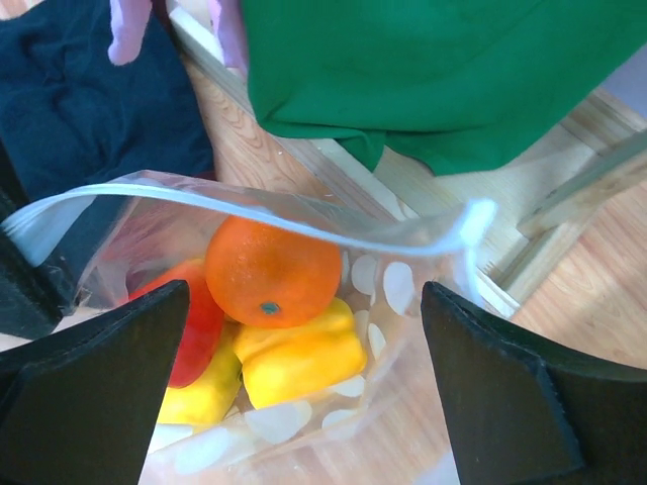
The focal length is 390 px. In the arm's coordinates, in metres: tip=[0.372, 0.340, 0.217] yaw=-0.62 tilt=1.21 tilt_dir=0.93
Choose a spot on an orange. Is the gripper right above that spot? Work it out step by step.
Orange: at (273, 277)
Spot straight below the gripper: (300, 318)
Gap right in the image ≈ -0.014 m
Gap up in the image ≈ 0.017 m
Image right, in the arm's axes = (cos(yaw), sin(yaw)) = (cos(-0.62), sin(-0.62)) = (0.814, -0.581)
Image up, in the arm's axes = (-sin(yaw), cos(yaw)) = (0.581, 0.814)
Move = gap right * image right + gap up * image up = -0.014 * (0.814, -0.581) + 0.017 * (0.581, 0.814) = (-0.002, 0.022) m
Goal = tip + move = (0.372, 0.340) + (-0.002, 0.022) = (0.370, 0.362) m
Distance to move = sqrt((-0.002)^2 + 0.022^2) = 0.022 m
Lined up (within 0.02 m)? 0.022 >= 0.02, so no
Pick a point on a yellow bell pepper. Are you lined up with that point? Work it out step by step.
Yellow bell pepper: at (293, 363)
Spot straight below the gripper: (300, 318)
Gap right in the image ≈ -0.003 m
Gap up in the image ≈ -0.023 m
Image right, in the arm's axes = (cos(yaw), sin(yaw)) = (cos(-0.62), sin(-0.62)) = (0.814, -0.581)
Image up, in the arm's axes = (-sin(yaw), cos(yaw)) = (0.581, 0.814)
Move = gap right * image right + gap up * image up = -0.003 * (0.814, -0.581) + (-0.023) * (0.581, 0.814) = (-0.016, -0.017) m
Goal = tip + move = (0.372, 0.340) + (-0.016, -0.017) = (0.356, 0.323) m
Distance to move = sqrt((-0.016)^2 + (-0.017)^2) = 0.023 m
Lined up (within 0.02 m)? 0.023 >= 0.02, so no
